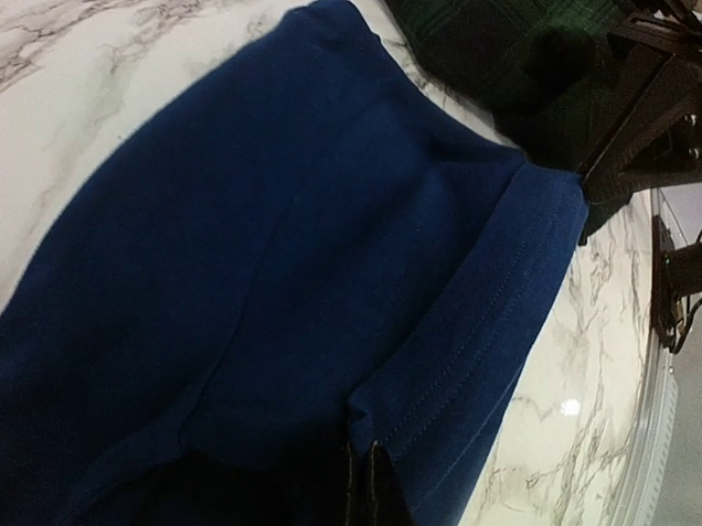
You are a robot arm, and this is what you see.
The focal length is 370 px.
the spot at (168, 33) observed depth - 15.9 centimeters
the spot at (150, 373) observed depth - 11.0 centimeters
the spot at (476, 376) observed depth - 12.2 centimeters
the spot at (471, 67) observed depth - 22.3 centimeters
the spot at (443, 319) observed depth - 13.2 centimeters
